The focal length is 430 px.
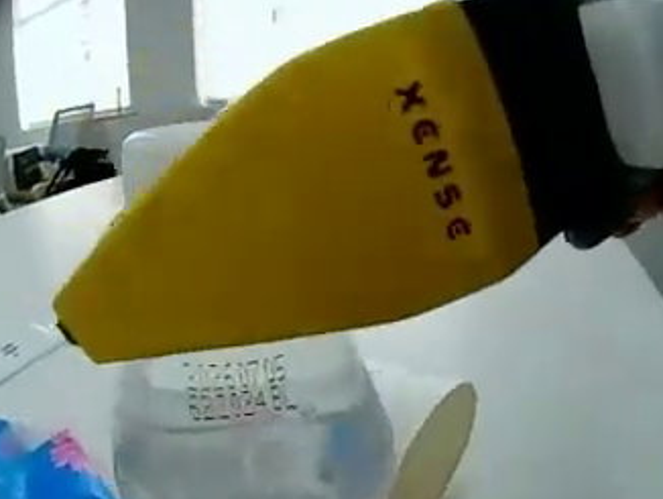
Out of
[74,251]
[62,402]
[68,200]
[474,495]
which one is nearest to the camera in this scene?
[474,495]

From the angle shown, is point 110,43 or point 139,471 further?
point 110,43

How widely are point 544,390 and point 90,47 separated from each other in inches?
156.70

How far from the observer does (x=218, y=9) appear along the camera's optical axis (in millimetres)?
2517

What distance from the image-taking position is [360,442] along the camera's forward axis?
74mm

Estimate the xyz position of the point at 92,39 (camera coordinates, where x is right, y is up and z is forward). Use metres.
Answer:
(-1.942, 1.903, 3.002)

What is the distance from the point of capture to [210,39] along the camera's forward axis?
8.583 feet

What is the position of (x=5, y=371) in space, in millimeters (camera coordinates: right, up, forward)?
(-288, -98, 292)

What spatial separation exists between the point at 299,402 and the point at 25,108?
16.387ft

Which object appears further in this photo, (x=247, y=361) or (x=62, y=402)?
(x=62, y=402)

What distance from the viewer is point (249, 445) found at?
66mm

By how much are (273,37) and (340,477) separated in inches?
107.86

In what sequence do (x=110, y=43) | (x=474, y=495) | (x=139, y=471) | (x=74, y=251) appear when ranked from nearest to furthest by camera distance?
(x=139, y=471) → (x=474, y=495) → (x=74, y=251) → (x=110, y=43)

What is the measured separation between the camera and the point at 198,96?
276.9cm

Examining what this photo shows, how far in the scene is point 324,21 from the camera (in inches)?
88.75

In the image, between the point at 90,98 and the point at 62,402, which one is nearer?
the point at 62,402

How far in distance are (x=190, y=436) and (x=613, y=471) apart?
0.979ft

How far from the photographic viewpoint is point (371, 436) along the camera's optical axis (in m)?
0.076

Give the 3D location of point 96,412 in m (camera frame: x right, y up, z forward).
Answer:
(-0.168, -0.113, 0.261)

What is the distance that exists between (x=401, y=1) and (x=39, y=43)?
3.530 metres

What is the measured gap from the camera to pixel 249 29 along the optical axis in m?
2.477

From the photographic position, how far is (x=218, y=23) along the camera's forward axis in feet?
8.373

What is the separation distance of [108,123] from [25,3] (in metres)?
2.083
